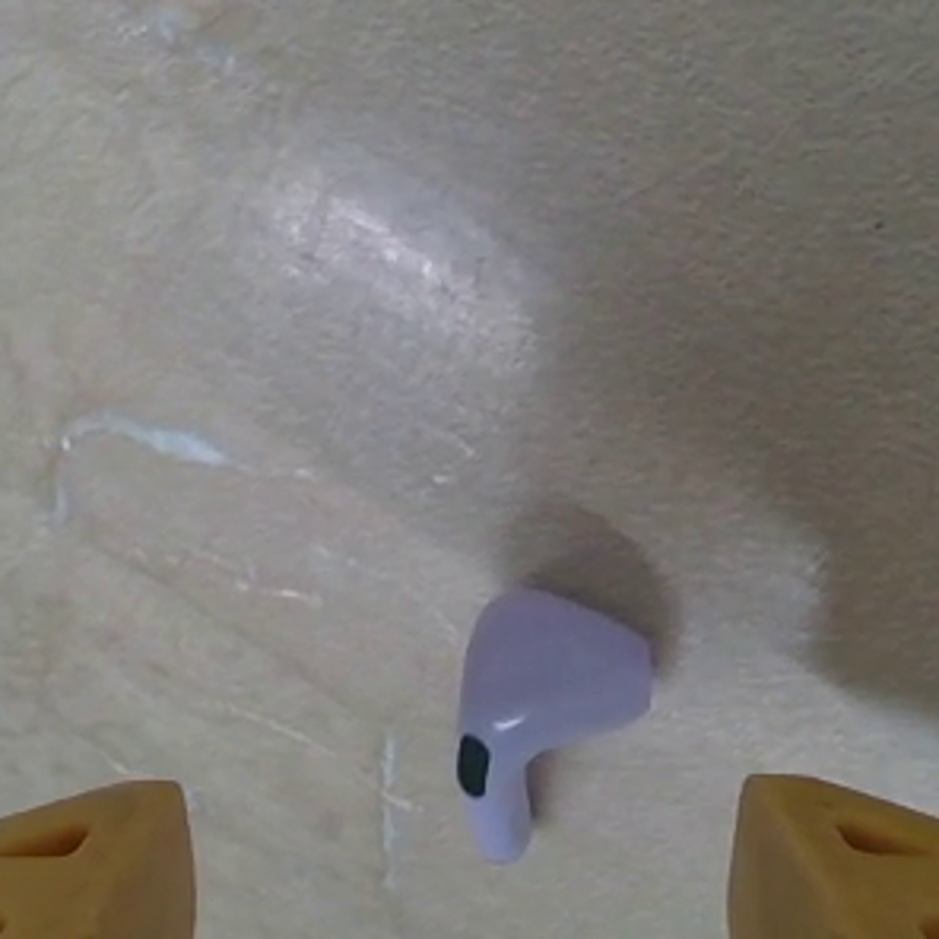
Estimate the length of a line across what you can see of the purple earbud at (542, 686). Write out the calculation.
Actual size ≈ 1.9 cm
Opposite edges: (460, 782), (603, 616)
Size in pixels = √((603 − 460)² + (782 − 616)²) = 219 px
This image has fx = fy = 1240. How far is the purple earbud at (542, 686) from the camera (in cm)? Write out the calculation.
Distance = focal length × actual size / size in pixels = 1240 × 1.9 / 219 = 10.8 cm
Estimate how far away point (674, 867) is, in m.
0.12
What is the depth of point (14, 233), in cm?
12.5
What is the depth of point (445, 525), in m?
0.12
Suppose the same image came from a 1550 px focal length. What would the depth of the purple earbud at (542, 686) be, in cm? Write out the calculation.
Distance = focal length × actual size / size in pixels = 1550 × 1.9 / 219 = 13.4 cm
